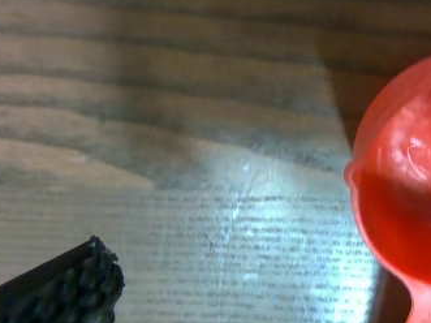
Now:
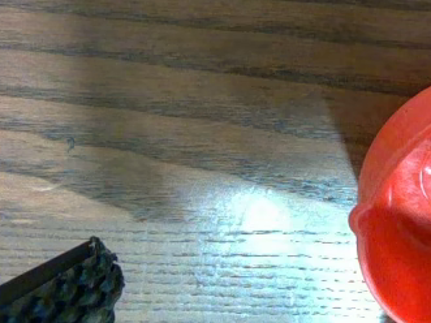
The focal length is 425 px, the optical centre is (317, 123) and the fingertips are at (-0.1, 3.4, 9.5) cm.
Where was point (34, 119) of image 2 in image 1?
[71, 97]
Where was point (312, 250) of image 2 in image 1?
[313, 214]
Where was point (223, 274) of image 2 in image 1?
[234, 236]
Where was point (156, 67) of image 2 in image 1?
[179, 52]
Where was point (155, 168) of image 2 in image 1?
[176, 141]
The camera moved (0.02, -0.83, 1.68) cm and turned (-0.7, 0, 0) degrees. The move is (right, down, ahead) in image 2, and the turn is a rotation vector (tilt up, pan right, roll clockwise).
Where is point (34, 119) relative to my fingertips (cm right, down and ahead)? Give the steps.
In image 1: (71, 97)
Lens distortion: small
Without the rotation = (71, 97) rotated by (0.7, 0, 0) degrees = (71, 92)
Disparity in x = 71 - 34 = 37 px
Pixels from centre = 71 - 317 = -246 px
Depth = (focal length · move right - pixels from centre · move ahead) / disparity = (425 · 0.02 - (-246) · 1.68) / 37 = (8.5 - (-413.28)) / 37 = 421.78 / 37 = 11.4 cm
Right of the camera = (x - centre x) · depth / focal length = (34 - 317) · 11.4 / 425 = -7.6 cm
Down from the camera = (y - centre y) · depth / focal length = (119 - 123) · 11.4 / 425 = -0.1 cm
From the fingertips = (right, down, depth) - fingertips = (-7.6, -0.1, 11.4) - (-0.1, 3.4, 9.5) = (-7.5, -3.5, 1.9) cm
Is that point where the fingertips would close? no
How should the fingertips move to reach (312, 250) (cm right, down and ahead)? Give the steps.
In image 1: (313, 214)
Lens distortion: small
Without the rotation = (313, 214) rotated by (0.7, 0, 0) degrees = (313, 209)
Disparity in y = 209 - 250 = -41 px
Pixels from centre = 209 - 123 = 86 px
Depth = (focal length · move down - pixels from centre · move ahead) / disparity = (425 · (-0.83) - 86 · 1.68) / (-41) = (-352.75 - 144.48) / (-41) = -497.23 / (-41) = 12.1 cm
Right of the camera = (x - centre x) · depth / focal length = (312 - 317) · 12.1 / 425 = -0.1 cm
Down from the camera = (y - centre y) · depth / focal length = (250 - 123) · 12.1 / 425 = 3.6 cm
From the fingertips = (right, down, depth) - fingertips = (-0.1, 3.6, 12.1) - (-0.1, 3.4, 9.5) = (0.0, 0.2, 2.6) cm
Is that point where the fingertips would close? no
